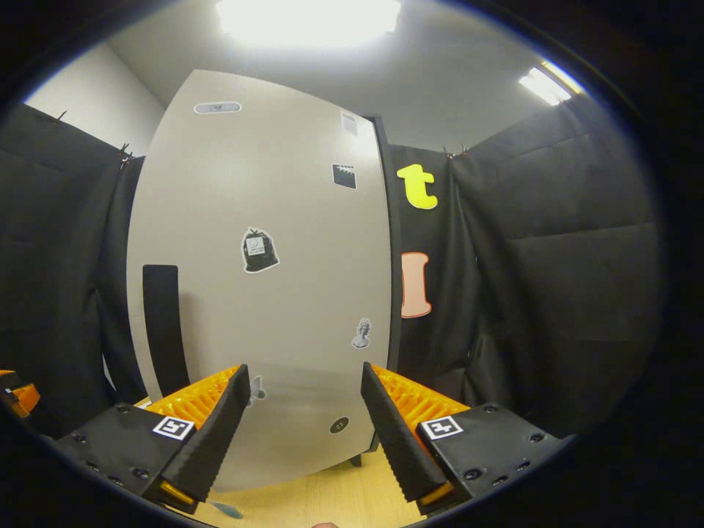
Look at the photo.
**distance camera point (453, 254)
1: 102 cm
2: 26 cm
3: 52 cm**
1

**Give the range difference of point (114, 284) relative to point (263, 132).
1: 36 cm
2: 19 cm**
1

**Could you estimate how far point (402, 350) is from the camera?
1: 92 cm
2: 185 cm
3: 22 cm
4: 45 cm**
1

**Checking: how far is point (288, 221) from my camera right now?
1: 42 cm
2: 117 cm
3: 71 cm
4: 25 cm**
4

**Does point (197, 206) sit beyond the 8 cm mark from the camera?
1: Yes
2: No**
1

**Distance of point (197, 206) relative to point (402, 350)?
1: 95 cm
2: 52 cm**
1

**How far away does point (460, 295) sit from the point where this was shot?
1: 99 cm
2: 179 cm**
1

